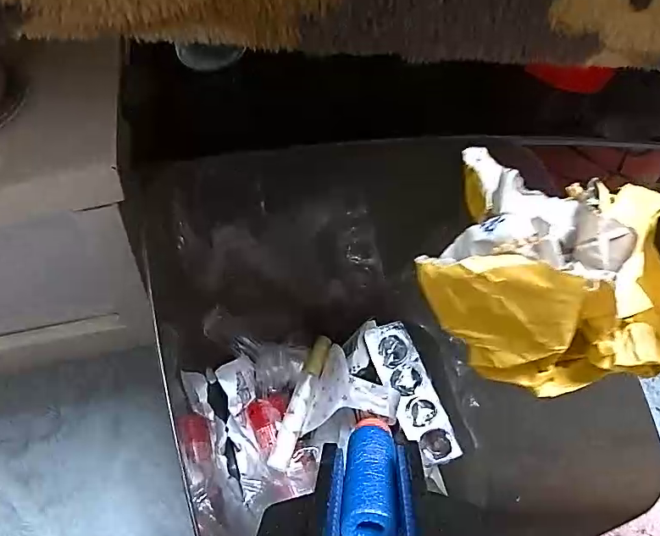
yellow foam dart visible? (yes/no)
no
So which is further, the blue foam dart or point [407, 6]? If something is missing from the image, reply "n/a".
point [407, 6]
